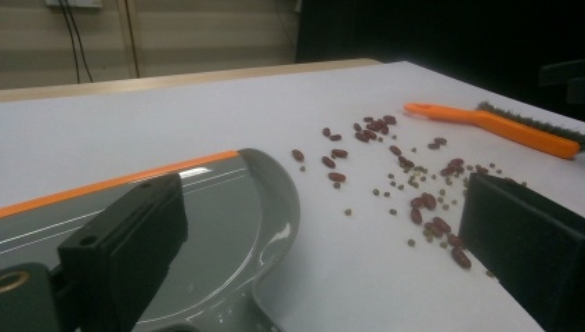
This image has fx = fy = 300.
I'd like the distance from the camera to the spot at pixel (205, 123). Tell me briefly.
32.2 cm or so.
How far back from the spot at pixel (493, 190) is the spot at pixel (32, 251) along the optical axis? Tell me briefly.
Roughly 8.7 cm.
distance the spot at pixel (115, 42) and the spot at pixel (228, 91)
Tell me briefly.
It comes to 114.8 cm.
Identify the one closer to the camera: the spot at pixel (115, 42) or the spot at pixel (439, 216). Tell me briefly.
The spot at pixel (439, 216).
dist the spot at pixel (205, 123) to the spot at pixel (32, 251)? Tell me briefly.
About 18.8 cm, straight-line.
